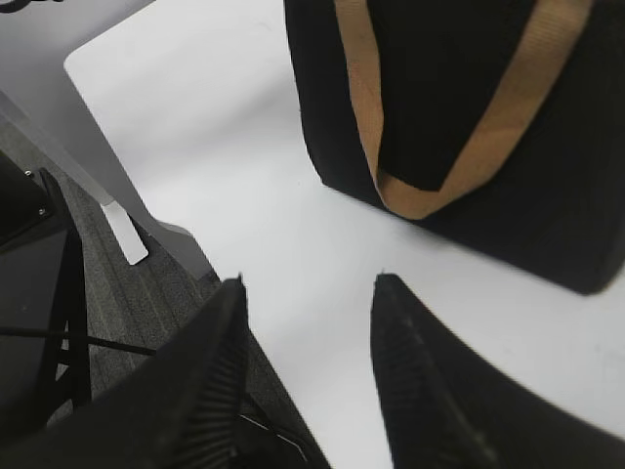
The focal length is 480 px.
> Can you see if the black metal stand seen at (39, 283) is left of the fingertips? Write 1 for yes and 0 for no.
1
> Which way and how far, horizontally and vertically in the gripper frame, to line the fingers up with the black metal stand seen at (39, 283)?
left: 0.239 meters / down: 0.162 meters
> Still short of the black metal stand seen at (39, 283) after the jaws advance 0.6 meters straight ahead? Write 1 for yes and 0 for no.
0
